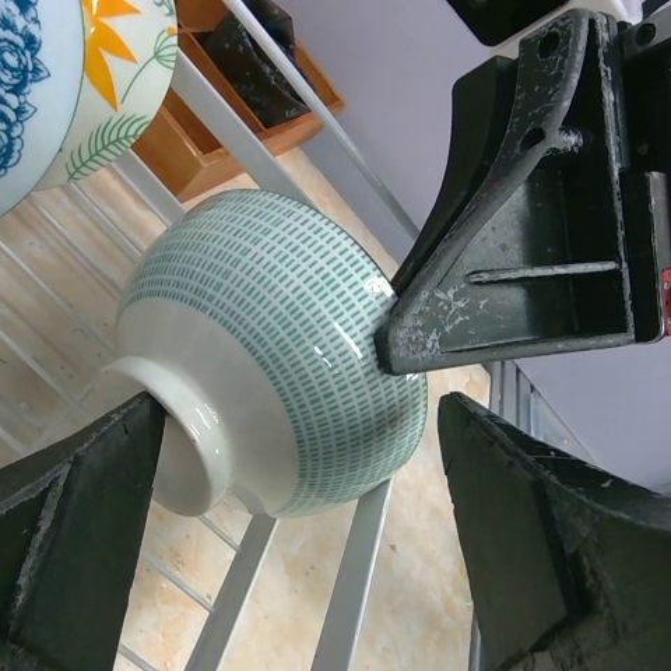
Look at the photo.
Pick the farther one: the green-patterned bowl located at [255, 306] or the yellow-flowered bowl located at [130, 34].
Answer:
The yellow-flowered bowl.
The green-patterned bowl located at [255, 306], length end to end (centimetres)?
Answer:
9.9 centimetres.
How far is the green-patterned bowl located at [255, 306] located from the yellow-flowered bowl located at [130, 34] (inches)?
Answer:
4.5 inches.
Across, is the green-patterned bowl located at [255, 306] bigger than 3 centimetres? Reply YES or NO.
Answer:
YES.
